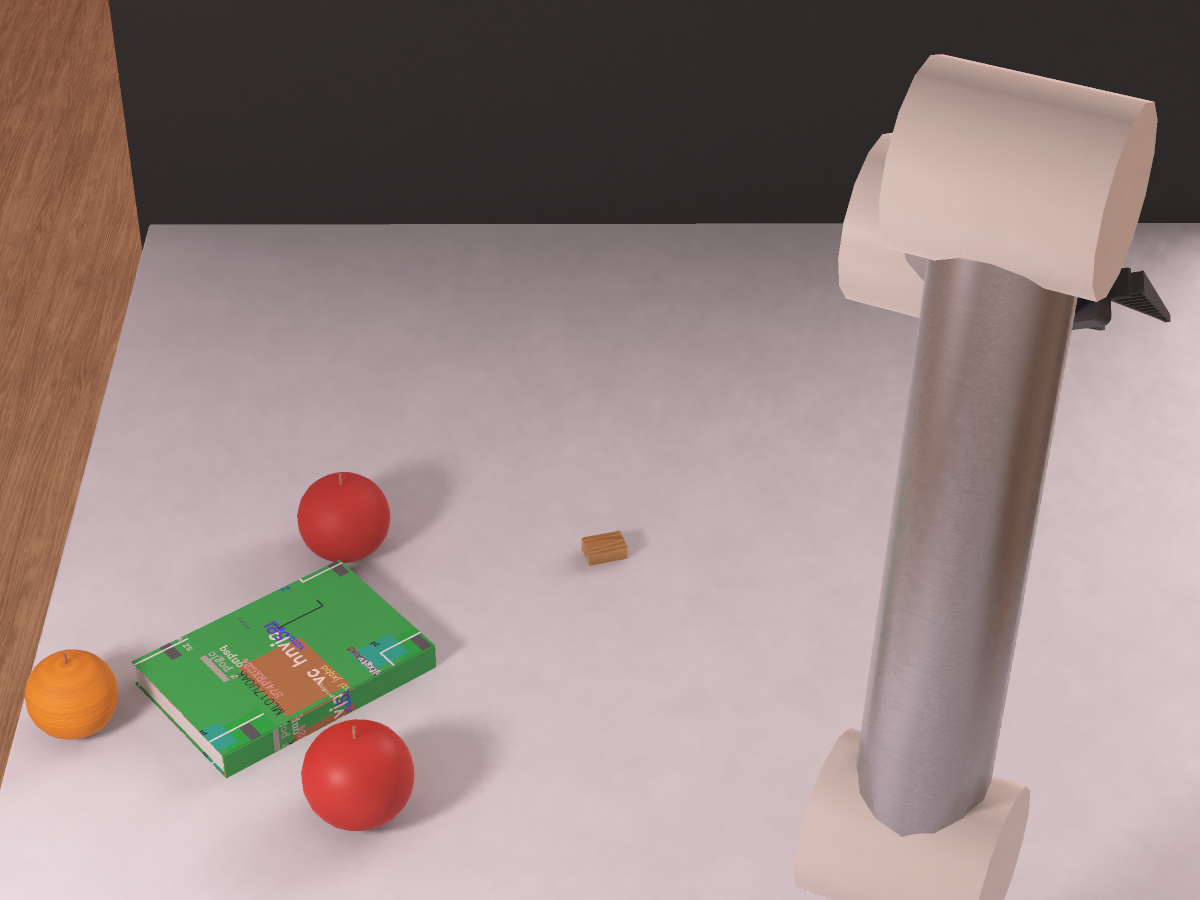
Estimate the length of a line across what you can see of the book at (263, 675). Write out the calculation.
Real span ≈ 19.9 cm
Edge pixels: (173, 723), (392, 607)
Apparent span = √((392 - 173)² + (723 - 607)²) = 248 px
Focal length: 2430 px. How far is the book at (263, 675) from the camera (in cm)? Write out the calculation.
Depth = focal length × real span / apparent span = 2430 × 19.9 / 248 = 195.0 cm
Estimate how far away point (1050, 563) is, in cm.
203.2
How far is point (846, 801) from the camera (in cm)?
150.6
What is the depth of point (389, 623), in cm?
193.6
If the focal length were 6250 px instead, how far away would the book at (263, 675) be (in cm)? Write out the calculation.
Depth = focal length × real span / apparent span = 6250 × 19.9 / 248 = 501.5 cm
